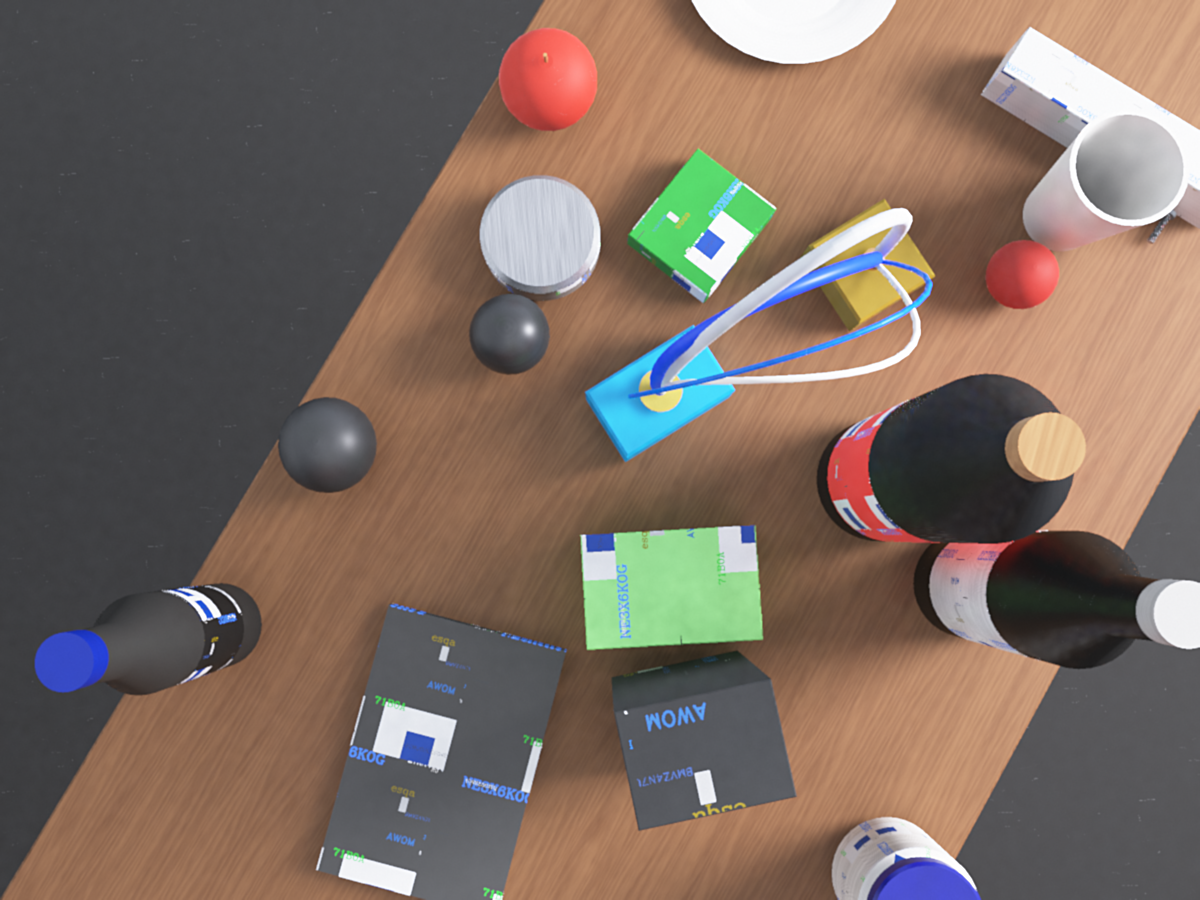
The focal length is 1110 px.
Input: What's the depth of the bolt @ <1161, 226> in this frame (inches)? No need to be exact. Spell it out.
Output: thirty-two inches
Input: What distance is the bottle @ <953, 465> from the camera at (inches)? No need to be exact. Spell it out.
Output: twenty-one inches
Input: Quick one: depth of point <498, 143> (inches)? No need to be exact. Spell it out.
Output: thirty-two inches
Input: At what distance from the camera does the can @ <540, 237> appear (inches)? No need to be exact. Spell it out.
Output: thirty-one inches
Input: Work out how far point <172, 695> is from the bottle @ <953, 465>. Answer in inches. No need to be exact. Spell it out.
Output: twenty-two inches
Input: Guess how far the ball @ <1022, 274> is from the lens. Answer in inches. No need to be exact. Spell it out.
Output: thirty inches
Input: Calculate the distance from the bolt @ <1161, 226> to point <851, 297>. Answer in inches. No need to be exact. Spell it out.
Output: ten inches
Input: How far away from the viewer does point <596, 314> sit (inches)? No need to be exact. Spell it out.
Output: thirty-two inches
